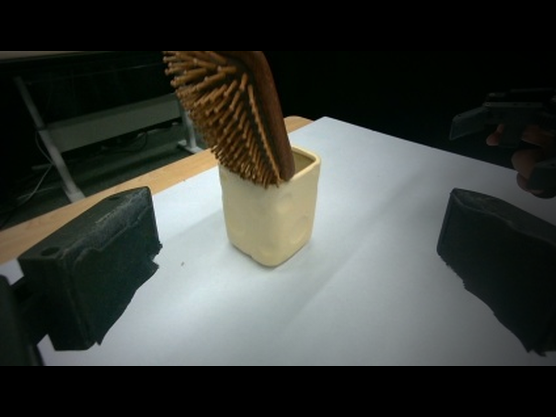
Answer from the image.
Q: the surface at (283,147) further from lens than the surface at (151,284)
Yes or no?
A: No
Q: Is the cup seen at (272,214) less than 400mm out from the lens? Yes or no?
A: Yes
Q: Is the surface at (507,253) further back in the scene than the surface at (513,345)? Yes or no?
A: No
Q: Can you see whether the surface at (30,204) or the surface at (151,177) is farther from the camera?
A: the surface at (30,204)
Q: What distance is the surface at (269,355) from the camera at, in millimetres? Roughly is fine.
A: 241mm or so.
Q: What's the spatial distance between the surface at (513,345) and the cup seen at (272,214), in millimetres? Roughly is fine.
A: I'd say 244mm.
